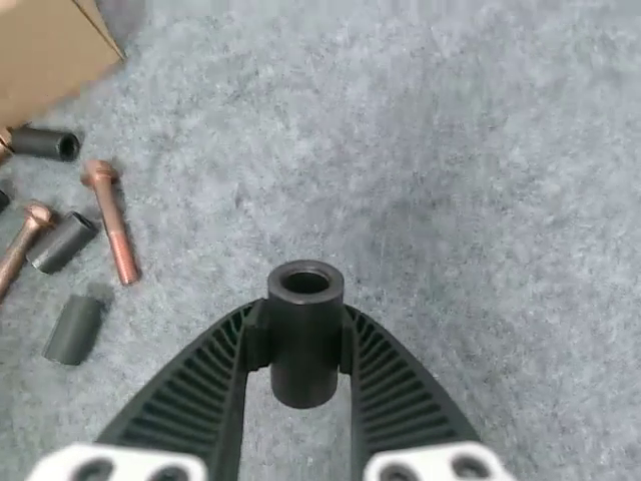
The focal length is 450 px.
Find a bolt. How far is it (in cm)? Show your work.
Location: (113, 225)
Opposite edges: (93, 160), (139, 279)
Size in pixels = √((139 − 93)² + (279 − 160)²) = 128 px
Real size ≈ 7.3 cm
Depth = focal length × real size / size in pixels = 450 × 7.3 / 128 = 25.7 cm
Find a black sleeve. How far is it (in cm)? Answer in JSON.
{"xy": [305, 336], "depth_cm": 11.5}
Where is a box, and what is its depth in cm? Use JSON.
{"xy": [40, 51], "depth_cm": 24.6}
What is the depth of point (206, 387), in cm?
9.2
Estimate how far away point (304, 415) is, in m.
0.22
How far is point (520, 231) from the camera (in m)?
0.23
